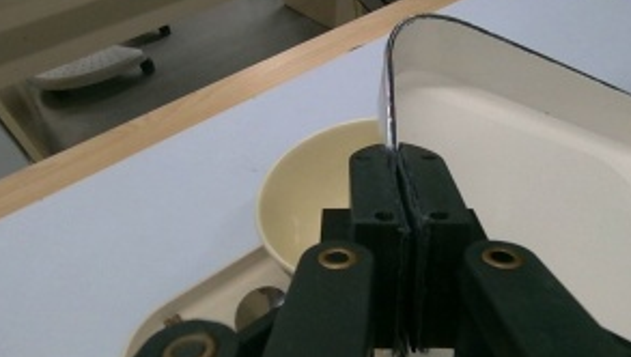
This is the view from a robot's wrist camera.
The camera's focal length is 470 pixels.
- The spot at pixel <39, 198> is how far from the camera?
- 431 mm
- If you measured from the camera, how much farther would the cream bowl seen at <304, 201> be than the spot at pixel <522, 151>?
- 85 mm
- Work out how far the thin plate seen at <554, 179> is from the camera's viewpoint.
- 196 mm
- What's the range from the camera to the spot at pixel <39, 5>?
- 1214 mm
